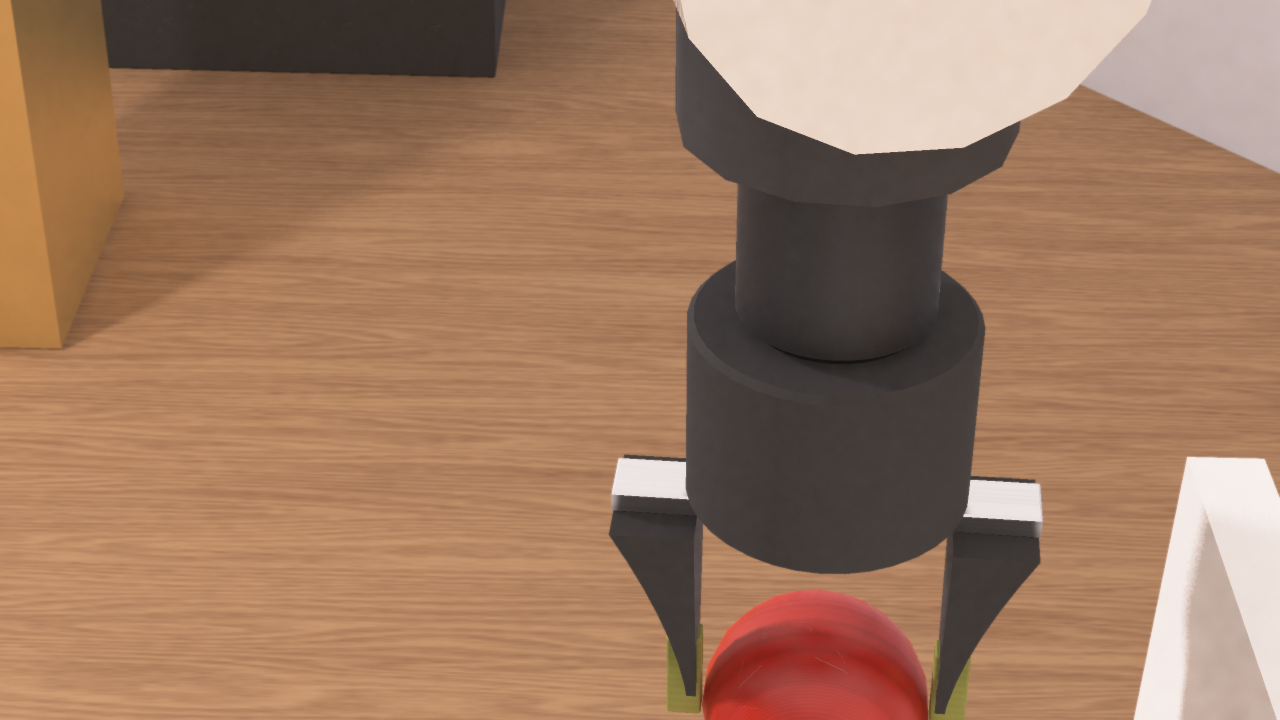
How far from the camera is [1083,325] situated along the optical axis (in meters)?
2.829

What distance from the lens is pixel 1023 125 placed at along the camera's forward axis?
10.794 ft

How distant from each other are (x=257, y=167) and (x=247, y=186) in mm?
56

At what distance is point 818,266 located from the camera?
48.3 cm

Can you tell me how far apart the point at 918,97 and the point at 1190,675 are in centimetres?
20.5

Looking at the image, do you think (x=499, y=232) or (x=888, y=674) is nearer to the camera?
(x=888, y=674)

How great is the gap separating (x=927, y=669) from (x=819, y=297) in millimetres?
1831

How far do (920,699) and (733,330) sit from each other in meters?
0.130

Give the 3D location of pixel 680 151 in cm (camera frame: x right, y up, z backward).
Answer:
(5.9, 30.4, -319.4)

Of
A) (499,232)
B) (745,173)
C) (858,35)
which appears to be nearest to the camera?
(858,35)

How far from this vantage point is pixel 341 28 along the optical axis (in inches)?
131.05

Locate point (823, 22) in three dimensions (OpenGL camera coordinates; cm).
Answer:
(3.5, 6.4, -41.4)

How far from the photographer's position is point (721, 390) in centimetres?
50.3

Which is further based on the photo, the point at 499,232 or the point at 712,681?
the point at 499,232

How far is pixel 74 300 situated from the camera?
2.776 metres

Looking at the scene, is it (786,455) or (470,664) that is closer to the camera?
(786,455)

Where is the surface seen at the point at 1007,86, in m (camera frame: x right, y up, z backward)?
(0.072, 0.053, -0.428)

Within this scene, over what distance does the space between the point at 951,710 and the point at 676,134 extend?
2.693m

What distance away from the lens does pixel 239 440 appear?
8.442ft

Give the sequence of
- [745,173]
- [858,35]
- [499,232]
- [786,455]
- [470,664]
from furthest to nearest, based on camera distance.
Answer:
[499,232]
[470,664]
[786,455]
[745,173]
[858,35]

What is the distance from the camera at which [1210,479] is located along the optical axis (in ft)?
1.832

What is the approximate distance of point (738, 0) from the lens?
0.408 meters

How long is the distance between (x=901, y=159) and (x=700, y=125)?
45 millimetres
